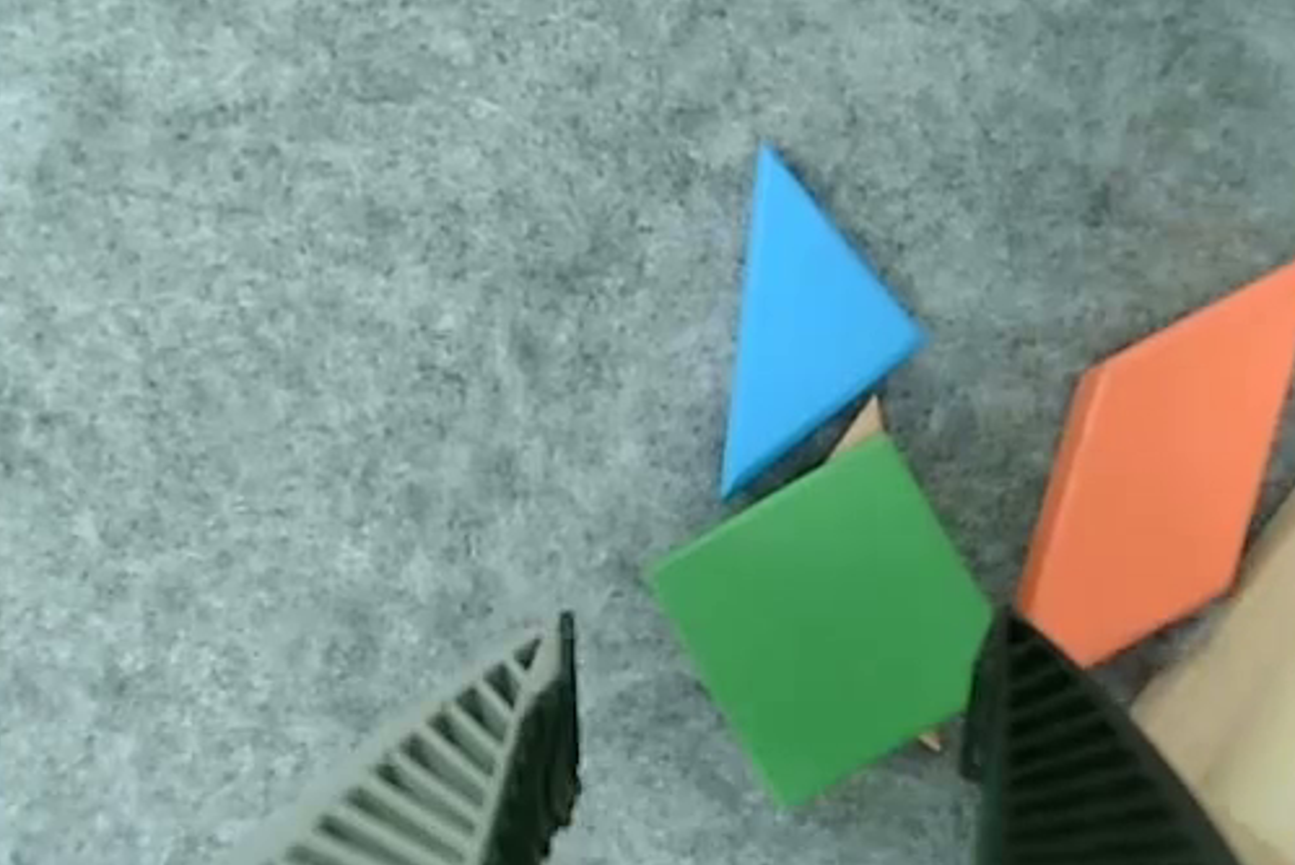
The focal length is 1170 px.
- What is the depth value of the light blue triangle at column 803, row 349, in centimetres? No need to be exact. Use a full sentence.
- Measured from the camera, the light blue triangle at column 803, row 349 is 14 centimetres away.
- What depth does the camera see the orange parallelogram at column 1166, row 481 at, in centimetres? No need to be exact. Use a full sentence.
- The orange parallelogram at column 1166, row 481 lies at roughly 14 centimetres from the camera.
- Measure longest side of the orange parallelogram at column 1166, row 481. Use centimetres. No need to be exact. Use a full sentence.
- The longest visible dimension of the orange parallelogram at column 1166, row 481 is 4 centimetres.
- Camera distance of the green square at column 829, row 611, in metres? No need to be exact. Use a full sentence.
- The estimated depth of the green square at column 829, row 611 from the camera is 0.13 metres.
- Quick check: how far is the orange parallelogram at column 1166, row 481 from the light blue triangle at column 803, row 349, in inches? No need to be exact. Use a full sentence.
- distance from the orange parallelogram at column 1166, row 481 to the light blue triangle at column 803, row 349 is roughly 2 inches
